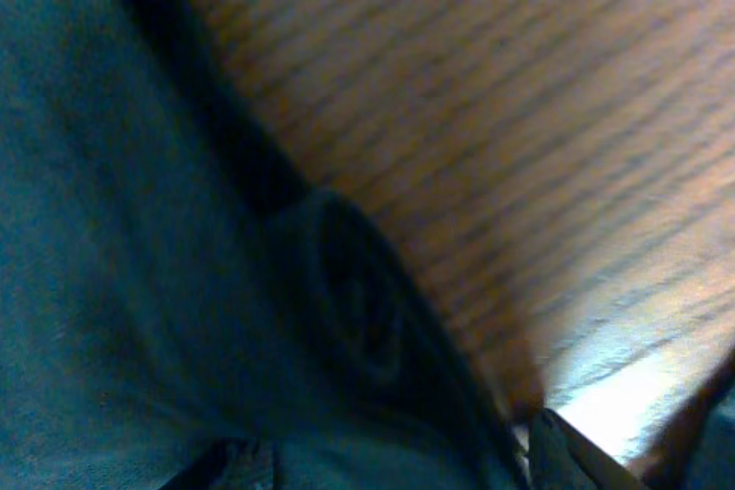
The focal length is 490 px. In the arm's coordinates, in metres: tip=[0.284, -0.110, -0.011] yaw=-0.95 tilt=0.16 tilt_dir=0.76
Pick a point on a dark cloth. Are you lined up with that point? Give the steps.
Dark cloth: at (71, 273)
Going straight down, the gripper lands at: (397, 451)
Error right in the image ≈ -0.057 m
Error up in the image ≈ 0.035 m
Image right, in the arm's axes = (cos(yaw), sin(yaw)) = (cos(-0.95), sin(-0.95)) = (0.582, -0.813)
Image up, in the arm's axes = (-sin(yaw), cos(yaw)) = (0.813, 0.582)
Move = error right × image right + error up × image up = -0.057 × (0.582, -0.813) + 0.035 × (0.813, 0.582) = (-0.005, 0.067) m
Target = tip + move = (0.284, -0.110) + (-0.005, 0.067) = (0.279, -0.043) m
Length of the move = √((-0.005)² + 0.067²) = 0.067 m
Lined up (within 0.02 m)? 0.067 ≥ 0.02, so no
